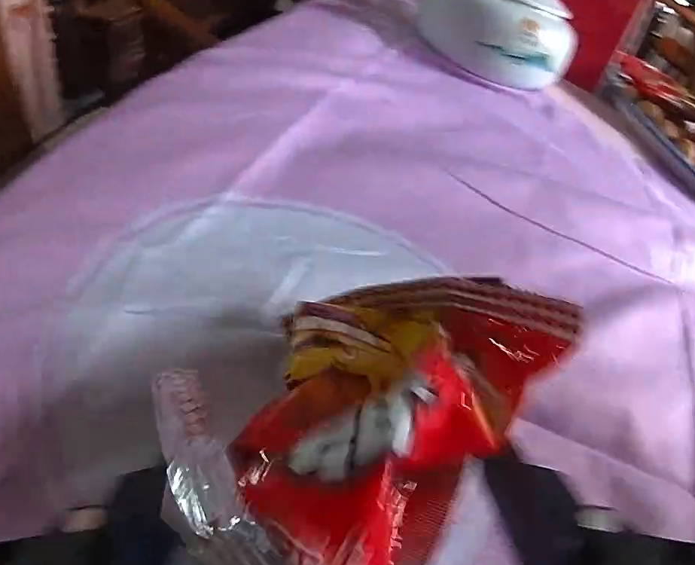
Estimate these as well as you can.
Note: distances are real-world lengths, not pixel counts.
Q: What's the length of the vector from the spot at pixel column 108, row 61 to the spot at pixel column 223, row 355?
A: 154.3 centimeters.
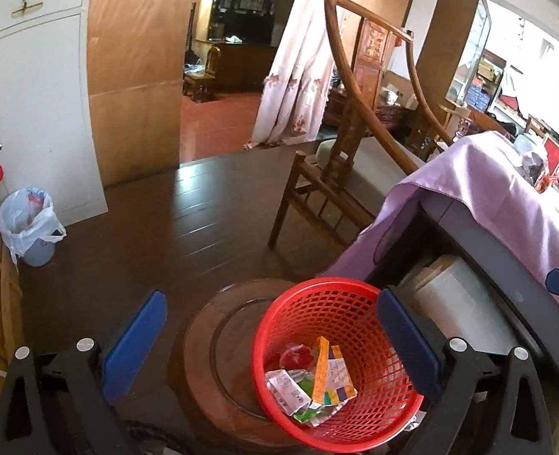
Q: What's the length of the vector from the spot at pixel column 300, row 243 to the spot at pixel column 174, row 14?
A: 127.6 centimeters.
